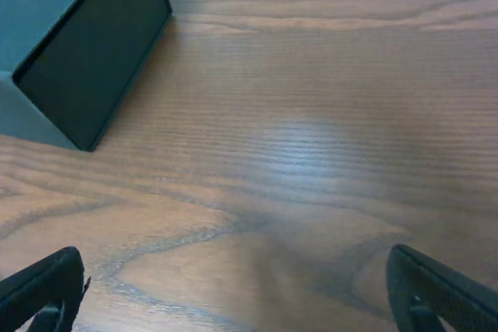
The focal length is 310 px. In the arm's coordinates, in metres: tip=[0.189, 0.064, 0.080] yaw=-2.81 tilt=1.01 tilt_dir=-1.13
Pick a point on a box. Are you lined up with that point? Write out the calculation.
Box: at (38, 48)
Going straight down, the gripper lands at: (256, 309)
Error right in the picture ~ -0.119 m
Error up in the picture ~ 0.132 m
Picture right, in the arm's axes = (cos(yaw), sin(yaw)) = (cos(-2.81), sin(-2.81)) = (-0.946, -0.326)
Picture up, in the arm's axes = (-sin(yaw), cos(yaw)) = (0.326, -0.946)
Move = error right * picture right + error up * picture up = -0.119 * (-0.946, -0.326) + 0.132 * (0.326, -0.946) = (0.156, -0.086) m
Goal = tip + move = (0.189, 0.064) + (0.156, -0.086) = (0.345, -0.022) m
Distance to move = sqrt(0.156**2 + (-0.086)**2) = 0.178 m
Lined up (within 0.02 m)? 0.178 >= 0.02, so no
